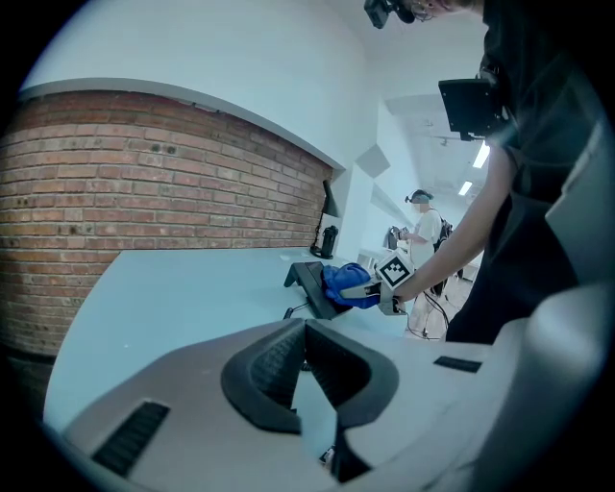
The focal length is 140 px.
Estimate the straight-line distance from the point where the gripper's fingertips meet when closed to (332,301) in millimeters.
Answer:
315

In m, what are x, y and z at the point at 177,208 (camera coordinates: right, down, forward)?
(-0.582, -0.166, 0.510)

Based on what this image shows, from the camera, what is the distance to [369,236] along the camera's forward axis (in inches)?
84.84

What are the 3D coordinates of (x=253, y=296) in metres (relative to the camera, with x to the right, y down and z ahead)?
(-0.158, 0.149, 0.393)

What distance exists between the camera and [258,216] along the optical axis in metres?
0.808

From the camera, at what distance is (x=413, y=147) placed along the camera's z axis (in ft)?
7.919

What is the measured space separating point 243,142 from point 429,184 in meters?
5.531

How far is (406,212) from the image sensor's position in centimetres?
295.6

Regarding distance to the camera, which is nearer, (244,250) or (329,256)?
(244,250)

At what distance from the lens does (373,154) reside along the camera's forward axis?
0.978 m

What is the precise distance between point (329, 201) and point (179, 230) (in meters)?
0.875

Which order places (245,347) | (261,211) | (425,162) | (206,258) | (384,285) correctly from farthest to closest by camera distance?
(425,162) > (261,211) > (206,258) > (384,285) > (245,347)

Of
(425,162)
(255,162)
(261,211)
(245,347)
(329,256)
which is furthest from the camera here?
(425,162)

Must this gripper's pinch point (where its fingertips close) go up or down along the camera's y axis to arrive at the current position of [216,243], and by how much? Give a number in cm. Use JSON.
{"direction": "up", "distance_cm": 6.1}

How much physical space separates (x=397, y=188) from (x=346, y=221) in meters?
1.664

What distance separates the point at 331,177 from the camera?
114.3 cm

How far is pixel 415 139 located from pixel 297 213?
130.54 inches

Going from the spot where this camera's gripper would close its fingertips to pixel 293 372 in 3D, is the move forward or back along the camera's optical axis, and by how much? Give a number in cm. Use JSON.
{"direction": "back", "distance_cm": 2.6}

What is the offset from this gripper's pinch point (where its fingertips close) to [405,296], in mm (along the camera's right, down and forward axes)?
(235, 75, 202)

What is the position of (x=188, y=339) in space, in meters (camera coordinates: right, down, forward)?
(-0.225, 0.180, 0.200)

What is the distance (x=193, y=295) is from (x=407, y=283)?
55.0 cm

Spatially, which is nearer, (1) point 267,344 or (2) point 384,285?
(1) point 267,344

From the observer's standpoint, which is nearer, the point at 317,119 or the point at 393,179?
the point at 317,119

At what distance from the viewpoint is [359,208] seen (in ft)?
4.048

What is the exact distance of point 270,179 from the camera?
793mm

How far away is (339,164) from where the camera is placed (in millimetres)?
979

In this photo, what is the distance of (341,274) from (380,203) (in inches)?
81.67
